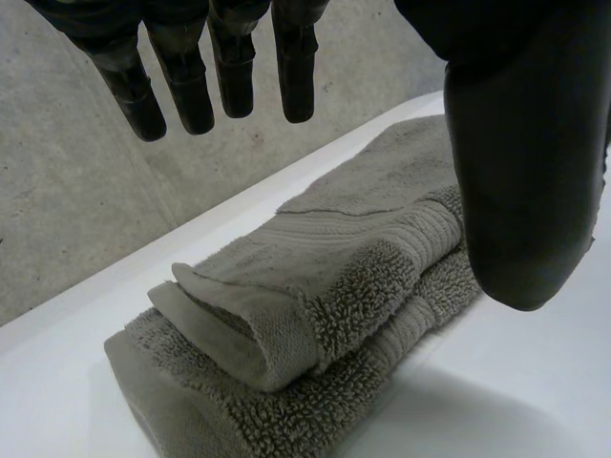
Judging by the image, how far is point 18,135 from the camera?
49.8cm

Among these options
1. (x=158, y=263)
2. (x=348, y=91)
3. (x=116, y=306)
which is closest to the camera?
(x=116, y=306)

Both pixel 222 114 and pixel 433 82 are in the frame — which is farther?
pixel 433 82

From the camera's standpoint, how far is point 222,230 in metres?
0.519

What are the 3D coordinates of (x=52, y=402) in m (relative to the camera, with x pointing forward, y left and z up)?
(0.279, 0.191, -0.128)

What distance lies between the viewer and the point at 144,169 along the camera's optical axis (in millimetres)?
592

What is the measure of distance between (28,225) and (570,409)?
613 millimetres

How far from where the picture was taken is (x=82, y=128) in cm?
54.0

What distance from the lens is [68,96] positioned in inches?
20.77

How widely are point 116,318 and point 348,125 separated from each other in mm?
625

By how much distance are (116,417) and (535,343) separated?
0.834 feet

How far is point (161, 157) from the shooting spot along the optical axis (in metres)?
0.607

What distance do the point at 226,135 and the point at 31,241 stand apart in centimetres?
34.0

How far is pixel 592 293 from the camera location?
0.214 m

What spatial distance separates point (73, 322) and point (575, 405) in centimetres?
45.5

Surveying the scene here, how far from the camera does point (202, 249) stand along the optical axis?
0.477 meters

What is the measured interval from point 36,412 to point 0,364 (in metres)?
0.155

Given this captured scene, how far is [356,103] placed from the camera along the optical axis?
840 mm

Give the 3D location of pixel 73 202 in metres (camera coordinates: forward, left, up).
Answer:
(0.539, 0.338, 0.043)

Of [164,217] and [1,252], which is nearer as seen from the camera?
[1,252]

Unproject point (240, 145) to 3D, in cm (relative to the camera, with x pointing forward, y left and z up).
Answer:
(68.4, 12.1, 15.8)

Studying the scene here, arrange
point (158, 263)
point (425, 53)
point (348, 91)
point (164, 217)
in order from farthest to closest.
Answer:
point (425, 53)
point (348, 91)
point (164, 217)
point (158, 263)

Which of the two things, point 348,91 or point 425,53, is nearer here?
point 348,91
